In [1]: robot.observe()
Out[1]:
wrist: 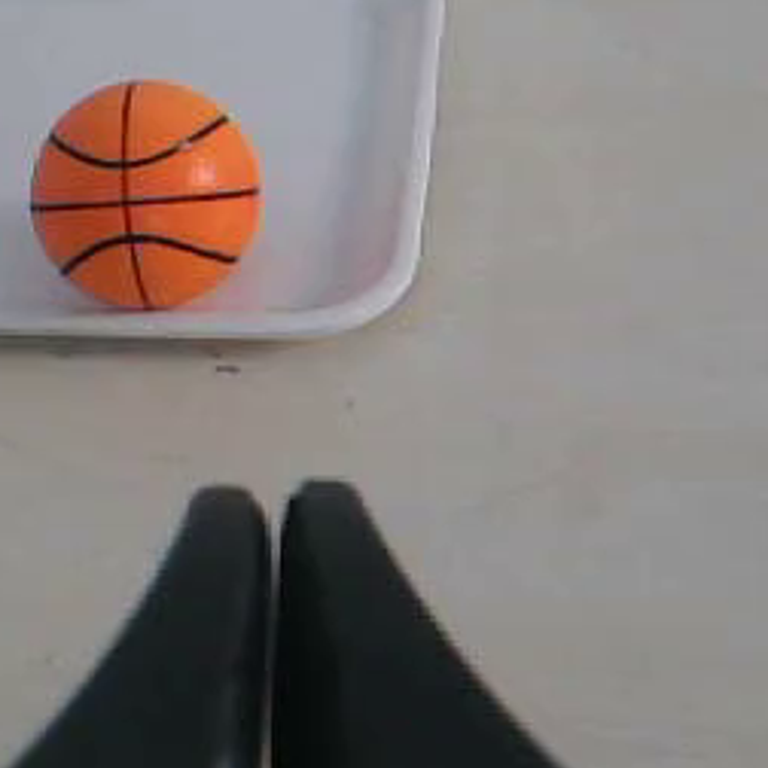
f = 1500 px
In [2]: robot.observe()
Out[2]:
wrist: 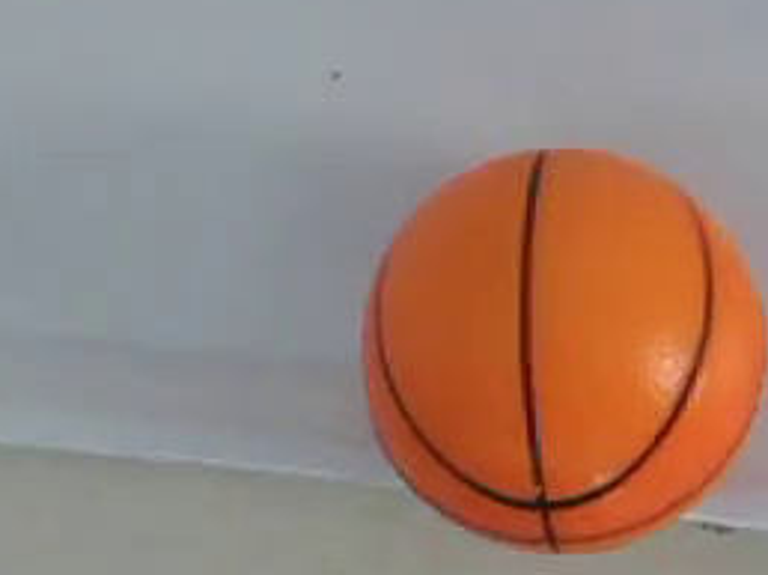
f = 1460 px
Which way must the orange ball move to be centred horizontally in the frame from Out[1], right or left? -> right
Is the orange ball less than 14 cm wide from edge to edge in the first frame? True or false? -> true
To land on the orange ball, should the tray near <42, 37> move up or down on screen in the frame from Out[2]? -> down
